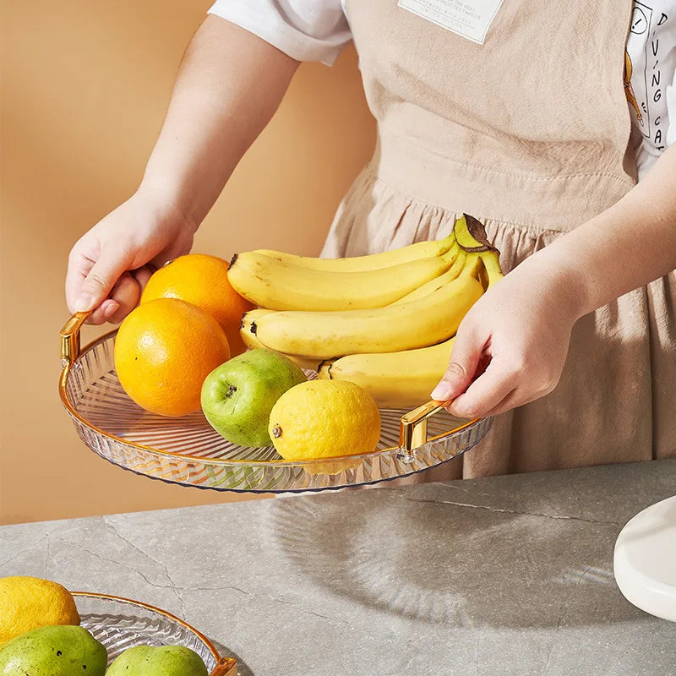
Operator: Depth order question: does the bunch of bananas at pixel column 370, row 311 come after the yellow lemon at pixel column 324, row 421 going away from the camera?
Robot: yes
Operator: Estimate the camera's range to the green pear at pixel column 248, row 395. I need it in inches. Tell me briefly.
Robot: Measured from the camera, the green pear at pixel column 248, row 395 is 37 inches away.
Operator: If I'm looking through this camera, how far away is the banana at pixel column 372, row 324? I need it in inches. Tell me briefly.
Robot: The distance from the camera to the banana at pixel column 372, row 324 is 41 inches.
